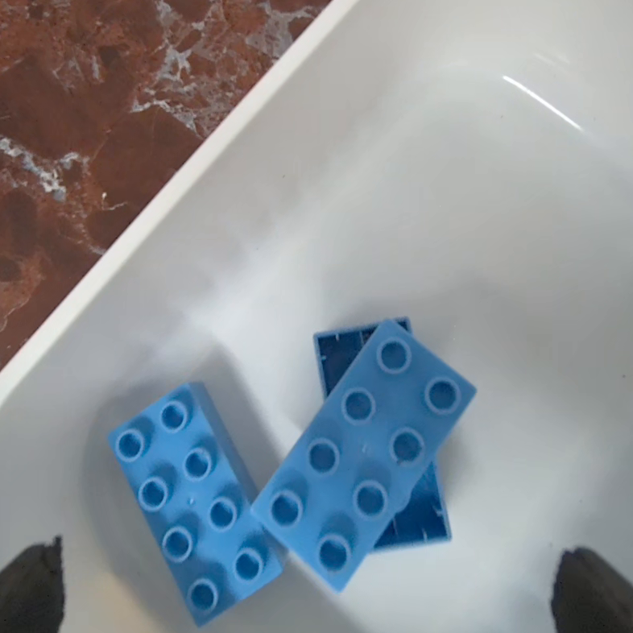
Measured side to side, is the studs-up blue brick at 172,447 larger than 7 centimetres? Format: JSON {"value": false}
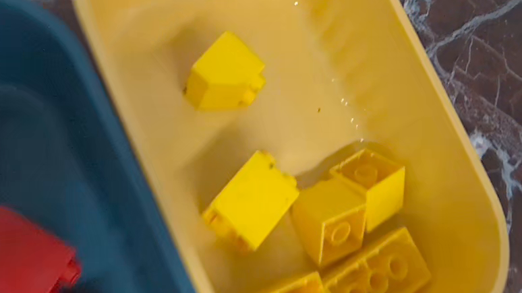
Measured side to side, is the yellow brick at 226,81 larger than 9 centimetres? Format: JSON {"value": false}
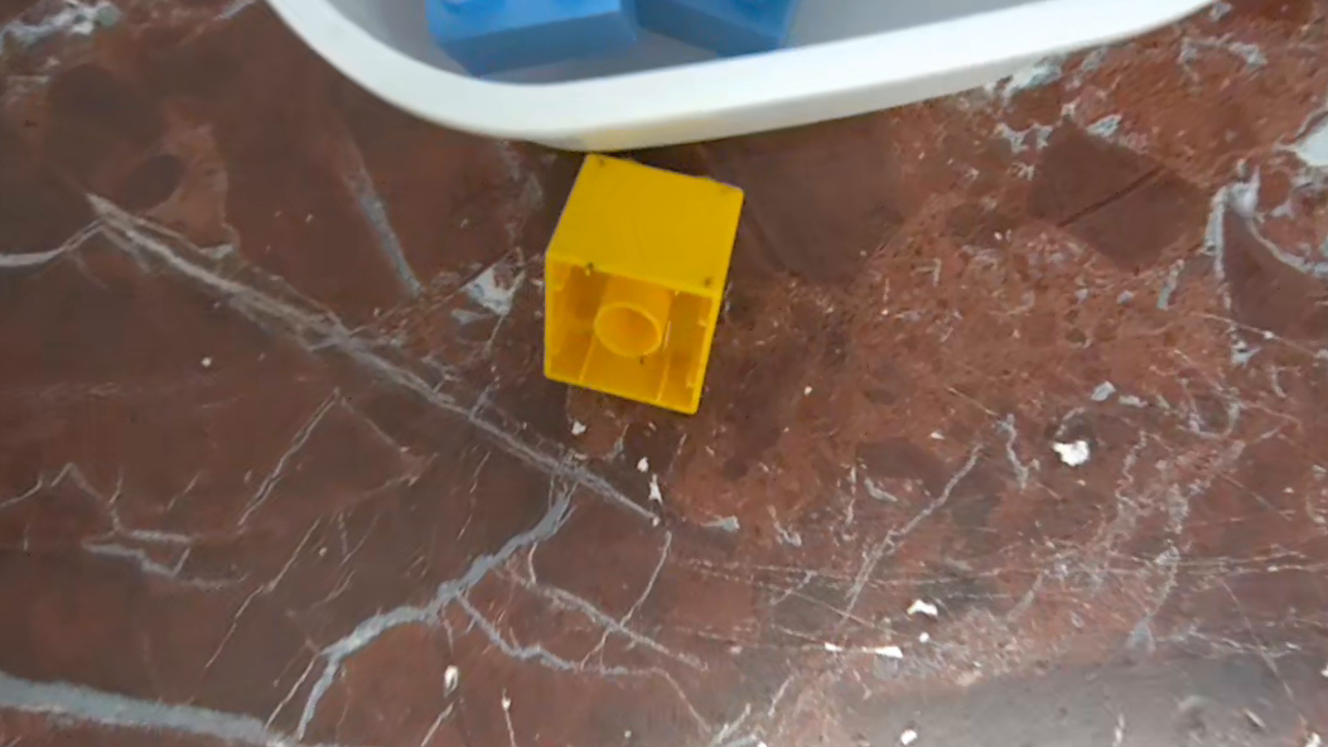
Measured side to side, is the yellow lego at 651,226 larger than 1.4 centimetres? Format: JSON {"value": true}
